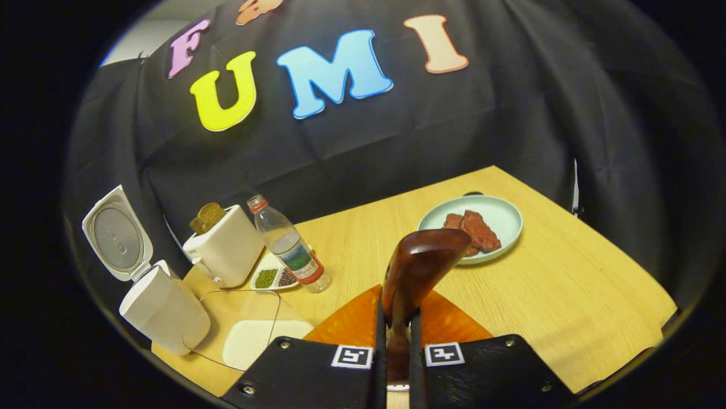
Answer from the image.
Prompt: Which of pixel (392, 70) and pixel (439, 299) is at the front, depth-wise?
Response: pixel (439, 299)

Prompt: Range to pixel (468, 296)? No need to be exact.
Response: 28 cm

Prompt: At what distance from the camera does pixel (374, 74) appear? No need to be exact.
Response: 63 cm

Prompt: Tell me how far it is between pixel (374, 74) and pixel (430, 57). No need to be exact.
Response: 21 cm

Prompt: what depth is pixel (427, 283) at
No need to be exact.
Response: 9 cm

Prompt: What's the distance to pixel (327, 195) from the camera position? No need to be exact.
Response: 82 cm

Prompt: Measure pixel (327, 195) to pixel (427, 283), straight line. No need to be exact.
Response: 75 cm

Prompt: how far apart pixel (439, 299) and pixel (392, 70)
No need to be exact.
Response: 76 cm

